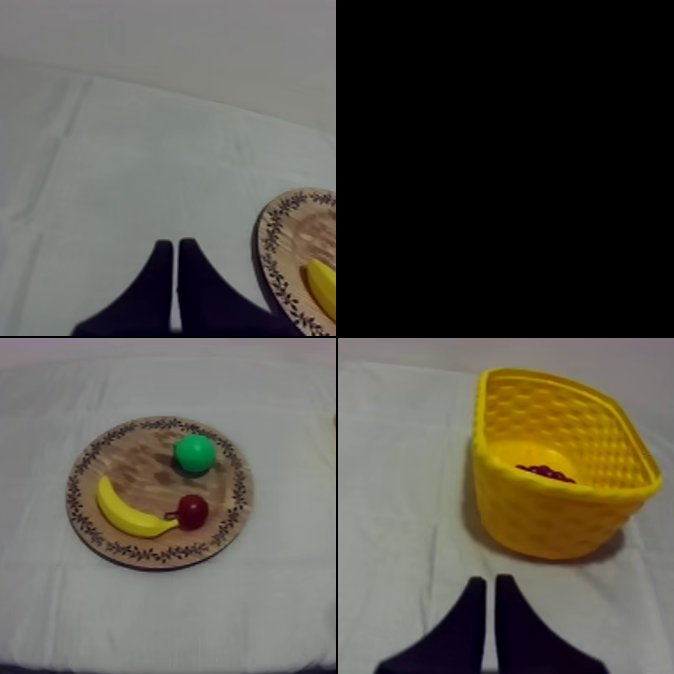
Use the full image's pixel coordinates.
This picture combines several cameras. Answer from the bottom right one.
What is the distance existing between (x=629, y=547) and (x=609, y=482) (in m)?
0.082

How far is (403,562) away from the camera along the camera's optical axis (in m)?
0.314

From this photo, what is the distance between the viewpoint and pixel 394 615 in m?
0.274

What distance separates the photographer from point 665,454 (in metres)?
0.575

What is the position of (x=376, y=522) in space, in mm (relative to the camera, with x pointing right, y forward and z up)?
(-132, 339, -17)

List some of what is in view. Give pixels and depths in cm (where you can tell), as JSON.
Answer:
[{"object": "grapes", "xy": [545, 472]}, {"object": "basket", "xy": [552, 521], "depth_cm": 29.7}]

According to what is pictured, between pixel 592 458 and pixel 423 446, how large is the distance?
0.224 m

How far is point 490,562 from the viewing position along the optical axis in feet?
1.100

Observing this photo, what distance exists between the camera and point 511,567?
337 millimetres

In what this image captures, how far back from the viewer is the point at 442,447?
1.464 feet

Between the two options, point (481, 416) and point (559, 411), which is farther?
point (559, 411)

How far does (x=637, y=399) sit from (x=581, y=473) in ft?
1.119

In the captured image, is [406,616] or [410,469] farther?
[410,469]

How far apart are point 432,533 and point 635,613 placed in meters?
0.222

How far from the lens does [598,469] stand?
439 millimetres

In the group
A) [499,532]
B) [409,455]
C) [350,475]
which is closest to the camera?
[499,532]

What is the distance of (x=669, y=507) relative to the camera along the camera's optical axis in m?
0.464

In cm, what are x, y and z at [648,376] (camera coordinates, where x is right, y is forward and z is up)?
(30.0, 65.0, 27.4)
